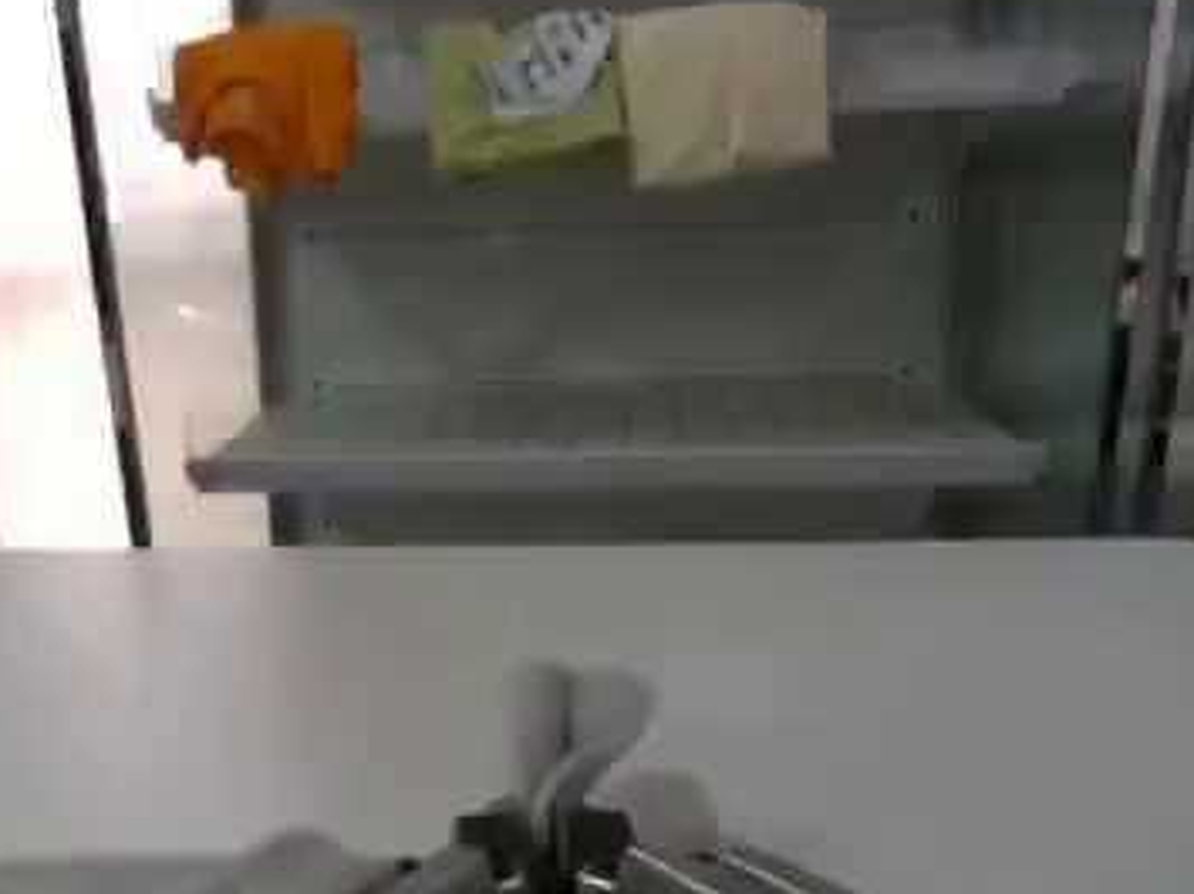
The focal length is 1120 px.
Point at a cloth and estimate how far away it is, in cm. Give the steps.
Position in the image: (723, 62)
Endpoints: (624, 100), (826, 84)
Apparent size = sqrt((826 - 624)**2 + (100 - 84)**2) = 203 px
Actual size ~ 18.9 cm
Distance from the camera = focal length * actual size / apparent size = 1120 * 18.9 / 203 = 104.3 cm
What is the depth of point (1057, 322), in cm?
112.1
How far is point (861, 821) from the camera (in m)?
0.361
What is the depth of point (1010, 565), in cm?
59.9
